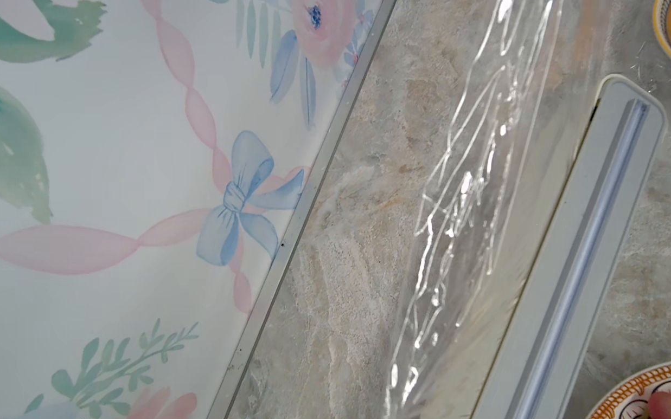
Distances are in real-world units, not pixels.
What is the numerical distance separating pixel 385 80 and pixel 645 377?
42.4cm

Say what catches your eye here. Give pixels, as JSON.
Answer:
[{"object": "plastic wrap", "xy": [468, 187]}]

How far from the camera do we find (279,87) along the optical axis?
0.46 m

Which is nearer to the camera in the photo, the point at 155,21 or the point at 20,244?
the point at 20,244

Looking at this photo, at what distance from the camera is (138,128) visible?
33.0 centimetres

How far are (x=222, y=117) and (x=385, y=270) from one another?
22.5 cm

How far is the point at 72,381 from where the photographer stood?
0.996ft

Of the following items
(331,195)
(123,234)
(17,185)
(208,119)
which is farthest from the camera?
(331,195)

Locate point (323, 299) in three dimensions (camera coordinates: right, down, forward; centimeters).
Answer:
(-1.2, 9.3, 39.6)

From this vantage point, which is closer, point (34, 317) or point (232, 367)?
point (34, 317)

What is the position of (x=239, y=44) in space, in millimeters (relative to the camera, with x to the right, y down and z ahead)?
(-97, -159, 404)

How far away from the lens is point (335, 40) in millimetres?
533

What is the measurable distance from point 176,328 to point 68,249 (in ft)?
0.40

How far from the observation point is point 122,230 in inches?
12.84

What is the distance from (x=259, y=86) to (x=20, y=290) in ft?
0.90

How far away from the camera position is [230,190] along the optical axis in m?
0.41

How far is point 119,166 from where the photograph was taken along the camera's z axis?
1.049 feet

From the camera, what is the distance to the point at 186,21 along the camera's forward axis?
14.03 inches
